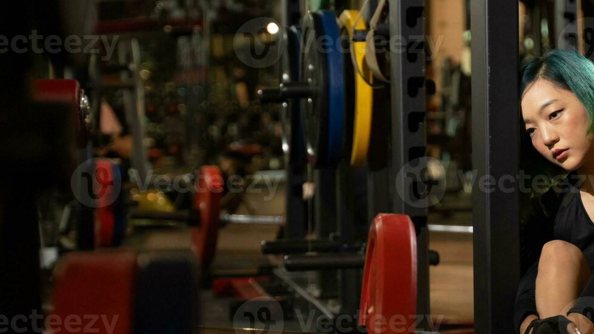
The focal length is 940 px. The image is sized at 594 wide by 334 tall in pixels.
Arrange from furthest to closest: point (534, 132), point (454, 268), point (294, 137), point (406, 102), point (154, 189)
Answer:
1. point (154, 189)
2. point (454, 268)
3. point (294, 137)
4. point (406, 102)
5. point (534, 132)

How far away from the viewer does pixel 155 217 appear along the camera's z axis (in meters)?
4.41

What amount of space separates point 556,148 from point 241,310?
210cm

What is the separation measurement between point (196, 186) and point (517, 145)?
2958 millimetres

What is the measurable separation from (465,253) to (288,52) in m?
2.07

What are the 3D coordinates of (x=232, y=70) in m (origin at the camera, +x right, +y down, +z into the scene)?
(-0.73, -1.11, 10.98)

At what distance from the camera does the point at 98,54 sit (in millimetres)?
5478

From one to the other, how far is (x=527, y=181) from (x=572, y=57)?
0.33 meters

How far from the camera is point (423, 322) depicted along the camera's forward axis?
2447mm

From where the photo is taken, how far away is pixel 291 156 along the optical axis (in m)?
3.98

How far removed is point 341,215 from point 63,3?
3162 millimetres

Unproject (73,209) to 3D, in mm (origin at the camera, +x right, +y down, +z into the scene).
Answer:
(-1295, 248, 5599)

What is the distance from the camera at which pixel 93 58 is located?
179 inches

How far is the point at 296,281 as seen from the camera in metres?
4.44

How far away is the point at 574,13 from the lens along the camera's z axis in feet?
11.2

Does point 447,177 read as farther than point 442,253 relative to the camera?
Yes

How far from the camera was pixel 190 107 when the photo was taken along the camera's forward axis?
361 inches

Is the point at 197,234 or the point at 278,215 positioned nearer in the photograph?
the point at 197,234

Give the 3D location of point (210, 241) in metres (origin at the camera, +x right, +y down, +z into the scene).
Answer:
(-0.38, 0.33, 4.23)

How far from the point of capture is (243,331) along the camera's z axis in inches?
52.9

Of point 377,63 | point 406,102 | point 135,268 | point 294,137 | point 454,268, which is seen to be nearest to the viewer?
point 135,268

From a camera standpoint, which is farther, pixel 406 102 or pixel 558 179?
pixel 406 102

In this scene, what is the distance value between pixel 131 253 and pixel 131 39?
20.0 ft
